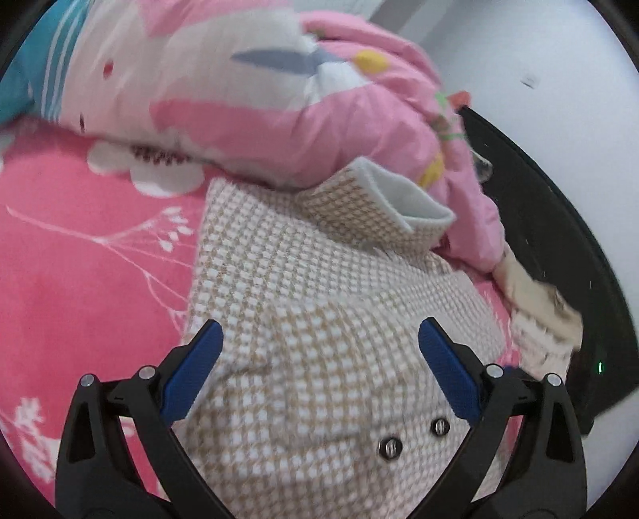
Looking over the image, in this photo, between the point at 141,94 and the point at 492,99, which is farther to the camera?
the point at 492,99

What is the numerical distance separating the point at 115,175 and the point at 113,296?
0.180 metres

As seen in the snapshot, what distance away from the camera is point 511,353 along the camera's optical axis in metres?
0.406

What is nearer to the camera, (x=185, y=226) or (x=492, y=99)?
(x=185, y=226)

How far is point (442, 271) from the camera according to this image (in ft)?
1.399

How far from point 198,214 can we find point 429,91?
1.373ft

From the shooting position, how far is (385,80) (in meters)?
0.325

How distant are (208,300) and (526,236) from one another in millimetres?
1069

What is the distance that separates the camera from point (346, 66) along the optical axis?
0.909 ft

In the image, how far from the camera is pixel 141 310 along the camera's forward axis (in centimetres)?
15.4

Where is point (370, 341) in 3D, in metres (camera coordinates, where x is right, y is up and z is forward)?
(0.042, -0.073, 0.195)

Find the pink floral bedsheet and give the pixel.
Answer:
(88, 280)

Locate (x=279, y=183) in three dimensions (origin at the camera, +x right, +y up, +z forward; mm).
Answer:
(-57, 98, 331)

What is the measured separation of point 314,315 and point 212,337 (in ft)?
0.349

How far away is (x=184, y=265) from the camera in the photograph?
0.204 m

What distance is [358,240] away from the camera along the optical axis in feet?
1.132

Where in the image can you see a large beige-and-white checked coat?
(319, 304)

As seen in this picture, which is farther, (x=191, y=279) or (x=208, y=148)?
(x=208, y=148)

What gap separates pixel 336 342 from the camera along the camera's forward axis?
0.184 m
